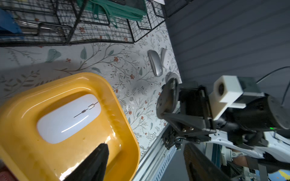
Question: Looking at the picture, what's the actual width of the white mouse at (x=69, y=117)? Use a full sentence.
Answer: Side to side, the width of the white mouse at (x=69, y=117) is about 5.6 cm.

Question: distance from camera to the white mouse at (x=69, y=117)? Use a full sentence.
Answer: Seen from the camera, the white mouse at (x=69, y=117) lies at a depth of 19.3 cm.

